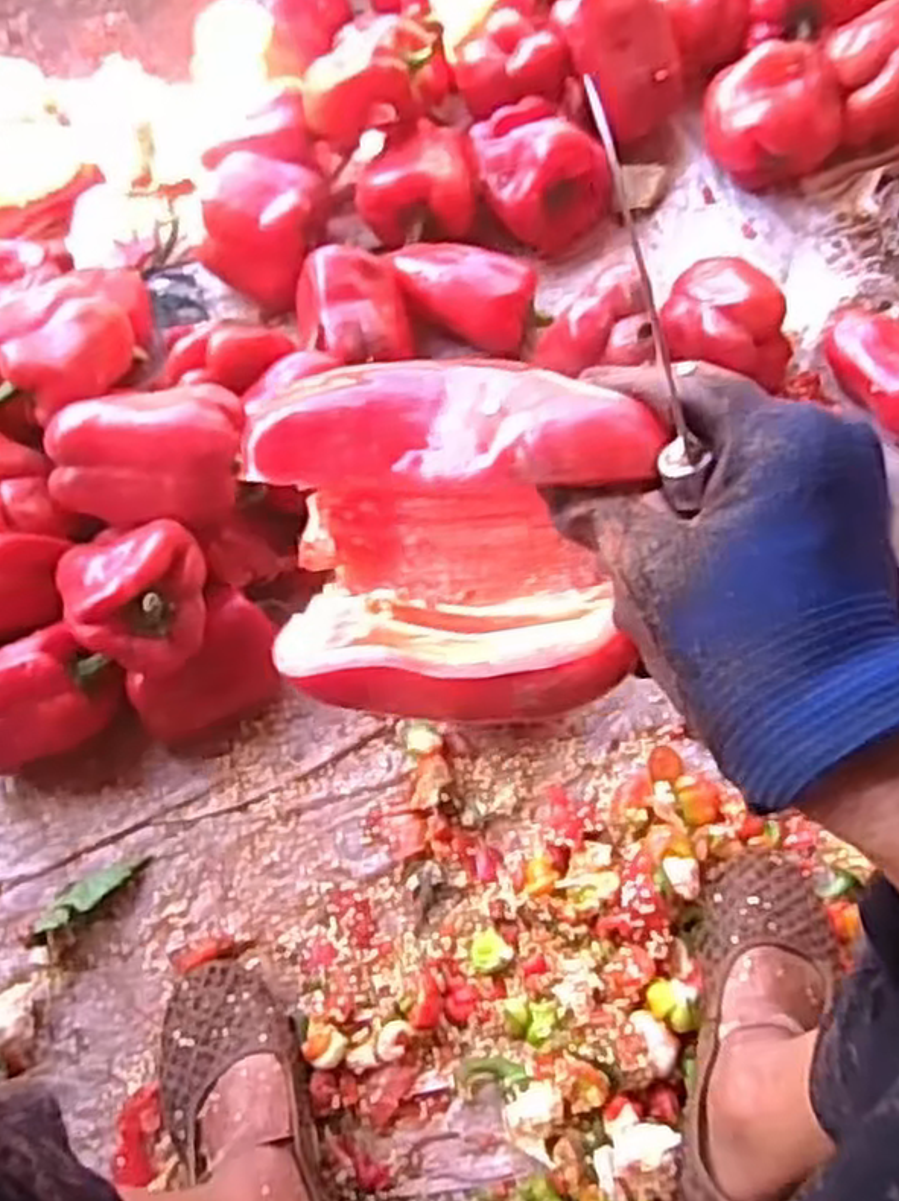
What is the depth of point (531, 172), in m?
0.823
